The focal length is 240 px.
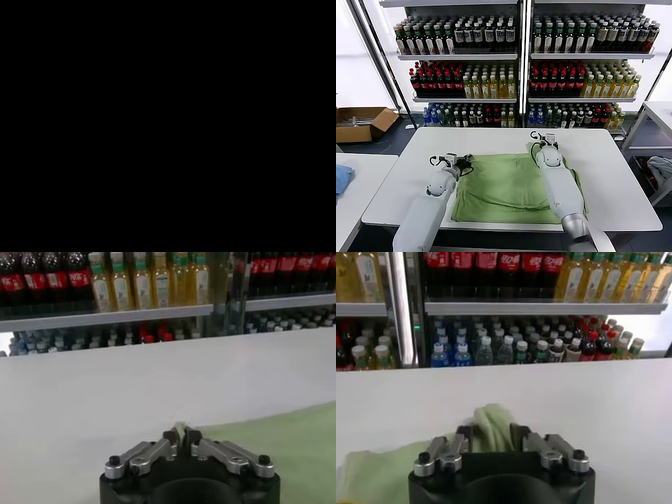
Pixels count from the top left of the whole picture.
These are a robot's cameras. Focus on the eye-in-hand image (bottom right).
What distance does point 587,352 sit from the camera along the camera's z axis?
0.771m

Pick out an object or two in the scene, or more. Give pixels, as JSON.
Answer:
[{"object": "shirt", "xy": [492, 420]}]

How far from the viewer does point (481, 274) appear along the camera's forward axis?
64.3cm

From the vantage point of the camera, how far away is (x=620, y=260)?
75.1 cm

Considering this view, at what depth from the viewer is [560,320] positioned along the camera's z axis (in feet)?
2.929
